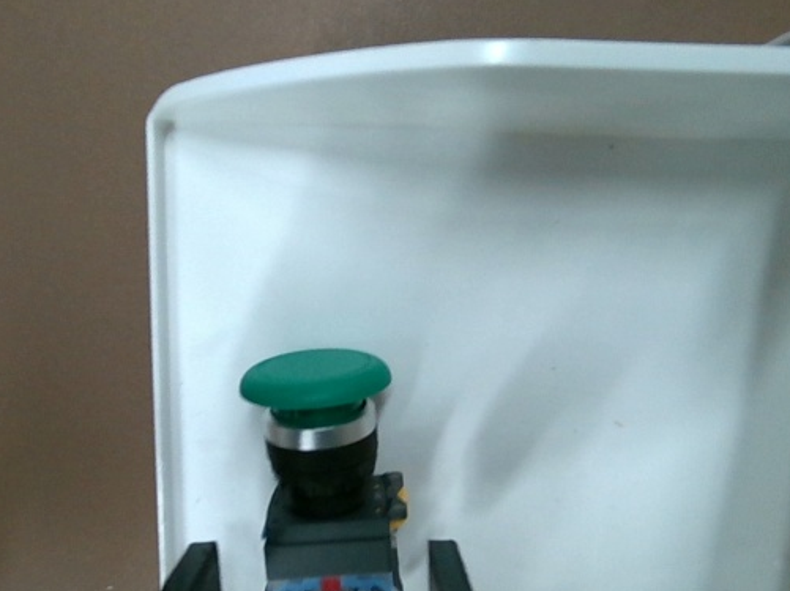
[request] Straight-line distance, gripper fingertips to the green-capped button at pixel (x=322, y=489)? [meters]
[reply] 0.041 m
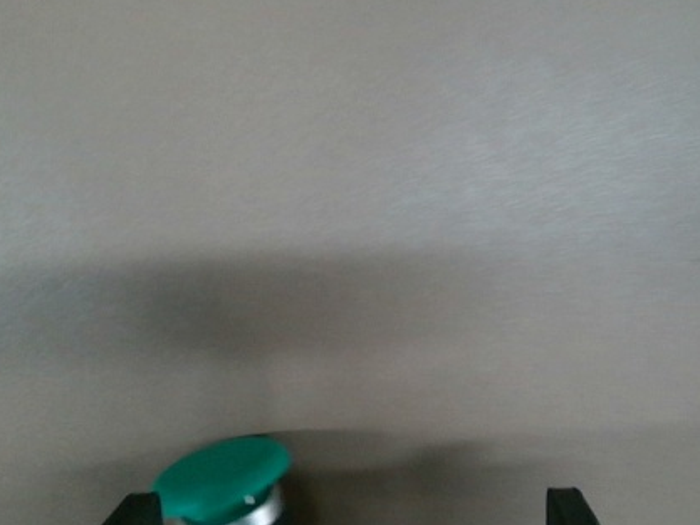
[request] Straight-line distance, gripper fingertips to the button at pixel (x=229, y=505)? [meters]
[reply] 0.033 m
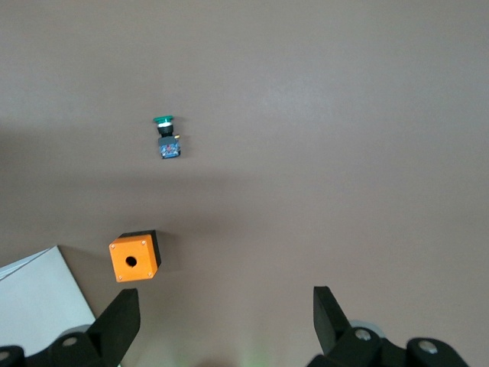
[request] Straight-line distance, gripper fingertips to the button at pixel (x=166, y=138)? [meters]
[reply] 0.447 m
